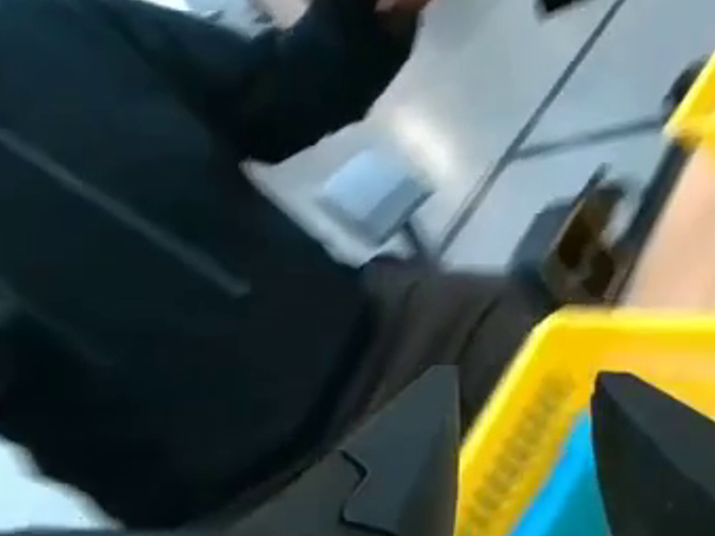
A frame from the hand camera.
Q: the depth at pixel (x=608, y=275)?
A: 30.9 centimeters
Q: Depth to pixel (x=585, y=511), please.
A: 22.2 centimeters
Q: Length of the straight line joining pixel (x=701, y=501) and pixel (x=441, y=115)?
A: 244.8 centimeters
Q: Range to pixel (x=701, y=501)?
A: 6.4 centimeters
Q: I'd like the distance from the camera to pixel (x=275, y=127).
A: 68.1 centimeters
